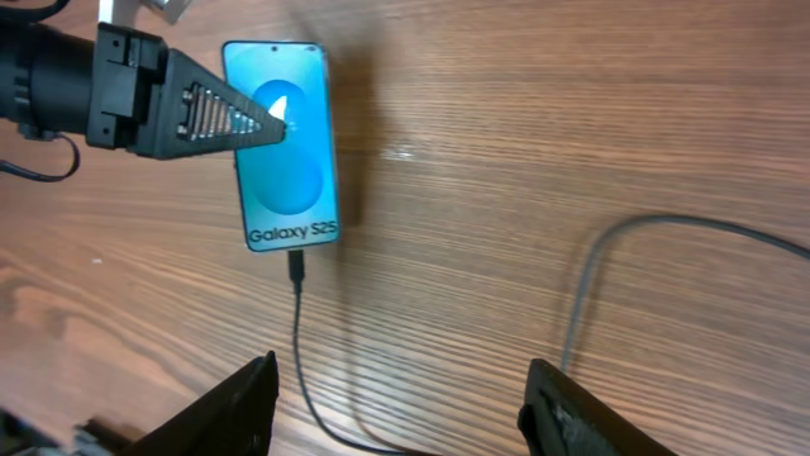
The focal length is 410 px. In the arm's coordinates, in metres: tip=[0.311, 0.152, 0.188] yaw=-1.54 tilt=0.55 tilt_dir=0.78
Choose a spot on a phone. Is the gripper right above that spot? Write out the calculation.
Phone: at (274, 70)
Going straight down, the gripper lands at: (516, 270)
Offset right in the image ≈ -0.154 m
Offset up in the image ≈ 0.135 m
Image right, in the arm's axes = (cos(yaw), sin(yaw)) = (cos(-1.54), sin(-1.54)) = (0.031, -1.000)
Image up, in the arm's axes = (-sin(yaw), cos(yaw)) = (1.000, 0.031)
Move = offset right × image right + offset up × image up = -0.154 × (0.031, -1.000) + 0.135 × (1.000, 0.031) = (0.130, 0.158) m
Goal = tip + move = (0.311, 0.152) + (0.130, 0.158) = (0.441, 0.310) m
Distance to move = √(0.130² + 0.158²) = 0.205 m
Lined up (within 0.02 m)? 0.205 ≥ 0.02, so no
